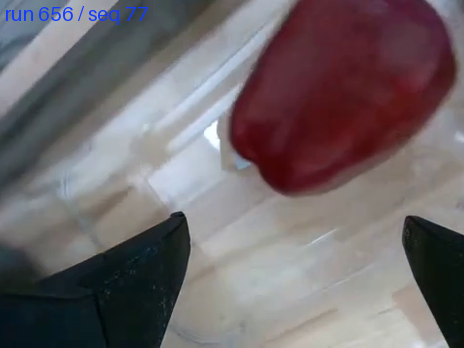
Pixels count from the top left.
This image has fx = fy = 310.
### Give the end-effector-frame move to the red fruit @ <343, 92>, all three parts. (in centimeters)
That's 2 cm to the right, 4 cm up and 2 cm forward.

